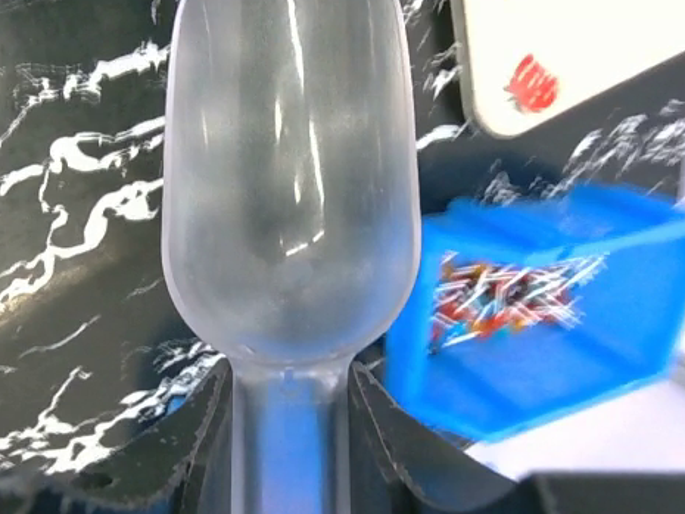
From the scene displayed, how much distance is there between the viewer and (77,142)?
0.32m

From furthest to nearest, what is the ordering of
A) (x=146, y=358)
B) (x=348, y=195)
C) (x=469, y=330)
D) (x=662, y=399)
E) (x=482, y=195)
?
1. (x=662, y=399)
2. (x=469, y=330)
3. (x=482, y=195)
4. (x=146, y=358)
5. (x=348, y=195)

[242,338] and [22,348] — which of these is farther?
[22,348]

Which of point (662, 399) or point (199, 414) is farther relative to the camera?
point (662, 399)

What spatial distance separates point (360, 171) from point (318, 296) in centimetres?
2.7

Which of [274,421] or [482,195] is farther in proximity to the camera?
[482,195]

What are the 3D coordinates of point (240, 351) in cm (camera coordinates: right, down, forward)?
(-2.1, 1.9, 11.6)

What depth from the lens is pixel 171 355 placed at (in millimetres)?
395

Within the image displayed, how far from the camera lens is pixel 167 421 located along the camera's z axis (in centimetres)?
9.5

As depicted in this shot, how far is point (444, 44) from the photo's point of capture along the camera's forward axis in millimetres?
411

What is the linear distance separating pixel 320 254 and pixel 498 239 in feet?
0.98

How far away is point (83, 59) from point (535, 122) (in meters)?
0.33

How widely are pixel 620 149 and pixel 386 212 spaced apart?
1.633 ft

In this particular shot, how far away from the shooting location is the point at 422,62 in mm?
407

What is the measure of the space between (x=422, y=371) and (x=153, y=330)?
0.20m

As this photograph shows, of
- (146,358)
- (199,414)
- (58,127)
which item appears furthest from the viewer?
(146,358)

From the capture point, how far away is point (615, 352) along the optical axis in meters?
0.54

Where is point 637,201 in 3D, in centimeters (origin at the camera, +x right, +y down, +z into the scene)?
(23.5, -4.4, 48.1)

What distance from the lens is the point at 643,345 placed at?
0.52 meters

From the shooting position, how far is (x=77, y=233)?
1.092ft

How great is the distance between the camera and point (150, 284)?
369mm

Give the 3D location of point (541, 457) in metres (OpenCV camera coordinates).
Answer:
(0.222, 0.225, 0.650)

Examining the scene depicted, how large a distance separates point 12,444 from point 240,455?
1.065 feet
